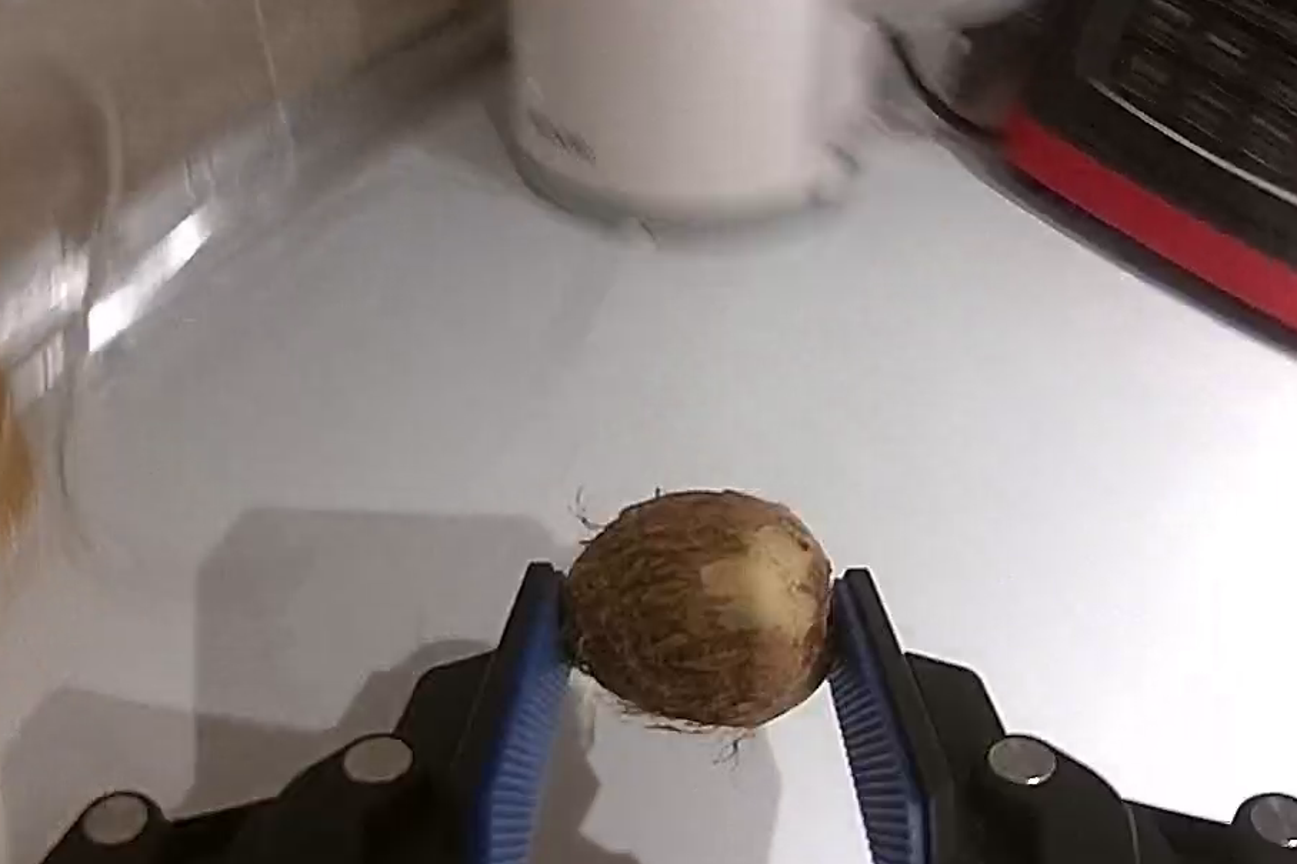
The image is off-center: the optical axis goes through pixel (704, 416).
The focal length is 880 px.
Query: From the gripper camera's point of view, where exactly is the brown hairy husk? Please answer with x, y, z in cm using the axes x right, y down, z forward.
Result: (0.1, 2.7, 9.7)
